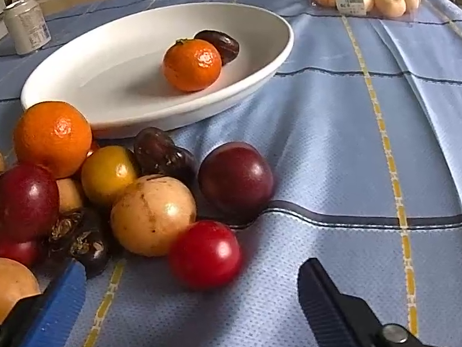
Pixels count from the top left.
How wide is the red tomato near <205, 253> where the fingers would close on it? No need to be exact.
I'd estimate 3 centimetres.

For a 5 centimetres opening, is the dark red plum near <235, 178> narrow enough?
Yes.

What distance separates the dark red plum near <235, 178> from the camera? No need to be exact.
Maybe 17 centimetres.

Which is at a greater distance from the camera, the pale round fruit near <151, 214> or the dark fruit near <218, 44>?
The dark fruit, by depth.

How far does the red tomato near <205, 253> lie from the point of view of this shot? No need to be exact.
Close to 15 centimetres.

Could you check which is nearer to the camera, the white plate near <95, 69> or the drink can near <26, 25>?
It looks like the white plate is nearer.

